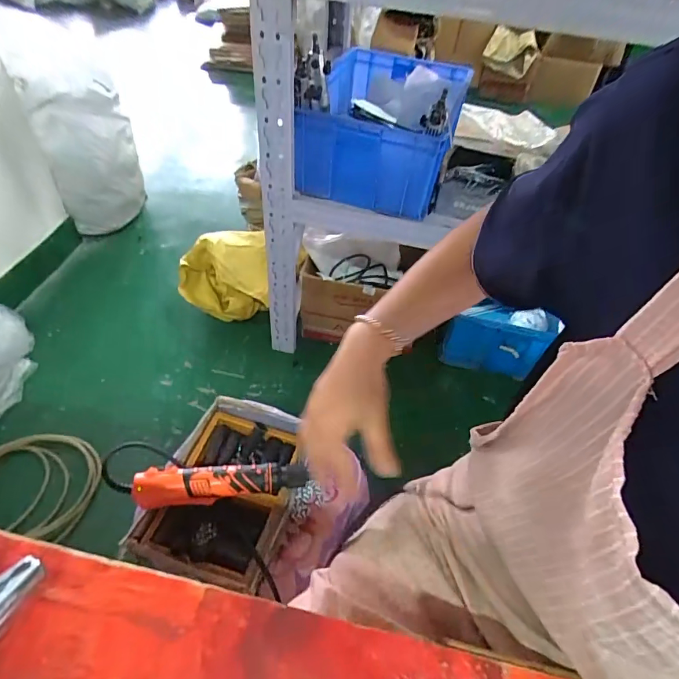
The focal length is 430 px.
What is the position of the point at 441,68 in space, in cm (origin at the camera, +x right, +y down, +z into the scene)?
(29.6, -78.9, 124.3)

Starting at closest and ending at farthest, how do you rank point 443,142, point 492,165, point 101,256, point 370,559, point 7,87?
point 370,559
point 443,142
point 492,165
point 7,87
point 101,256

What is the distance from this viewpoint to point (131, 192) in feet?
6.42

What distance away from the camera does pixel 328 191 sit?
1.04m

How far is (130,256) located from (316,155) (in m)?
1.26

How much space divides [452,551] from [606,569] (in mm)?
217

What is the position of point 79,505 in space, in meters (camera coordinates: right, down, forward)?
(-0.675, 0.430, 1.106)

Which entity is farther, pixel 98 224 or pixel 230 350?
pixel 98 224

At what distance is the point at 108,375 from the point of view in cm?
147.3

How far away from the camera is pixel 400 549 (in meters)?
0.40

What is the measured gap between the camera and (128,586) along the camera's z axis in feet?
0.94

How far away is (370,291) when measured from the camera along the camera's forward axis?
1331 mm

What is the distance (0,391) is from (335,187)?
1.13 meters

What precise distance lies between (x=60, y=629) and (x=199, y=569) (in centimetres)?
27.0

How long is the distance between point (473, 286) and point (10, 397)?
4.641 ft

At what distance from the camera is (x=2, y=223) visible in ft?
4.78

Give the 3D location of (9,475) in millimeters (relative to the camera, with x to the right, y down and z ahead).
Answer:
(-953, 394, 1233)

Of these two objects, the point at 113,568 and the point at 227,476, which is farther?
the point at 227,476

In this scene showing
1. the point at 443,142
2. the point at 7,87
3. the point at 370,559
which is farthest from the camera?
the point at 7,87

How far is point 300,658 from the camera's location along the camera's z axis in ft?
0.88

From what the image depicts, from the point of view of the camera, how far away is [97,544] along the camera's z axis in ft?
3.45

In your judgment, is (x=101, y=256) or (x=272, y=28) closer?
(x=272, y=28)

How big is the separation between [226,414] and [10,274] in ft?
4.54
